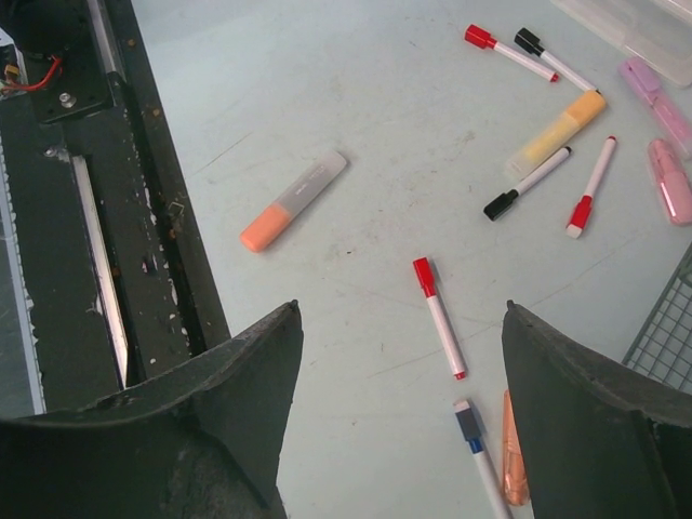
- my fingertips and the orange highlighter near [317, 177]: how far apart (cm)? No need to be exact.
- 30 cm
- What's the remaining forward stroke to the red-capped marker near [423, 265] (cm)? No need to be exact.
- 16 cm
- So is the red-capped marker near [423, 265] left of the fingers, or right of them?
- right
- Need the left-right offset of the yellow highlighter near [588, 107] wrt the fingertips. In cm, please. No need to be exact.
- 17 cm to the right
- Along the gripper's forward direction, how far do the fingertips have left to the yellow highlighter near [588, 107] (cm)? No need to be exact.
- 31 cm
